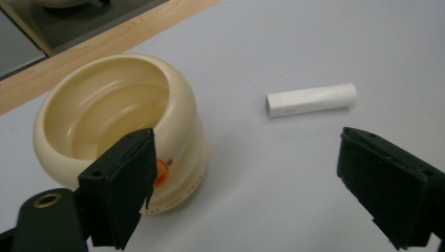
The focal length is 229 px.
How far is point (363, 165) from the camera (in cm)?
8.0
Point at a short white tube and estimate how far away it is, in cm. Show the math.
Location: (310, 99)
Endpoints: (267, 106), (357, 94)
Size in pixels = √((357 - 267)² + (106 - 94)²) = 91 px
Actual size ≈ 9.2 cm
Depth = focal length · actual size / size in pixels = 229 · 9.2 / 91 = 23.2 cm
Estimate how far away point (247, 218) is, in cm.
19.5
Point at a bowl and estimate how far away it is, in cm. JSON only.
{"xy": [114, 114], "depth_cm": 19.0}
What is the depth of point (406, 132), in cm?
22.6
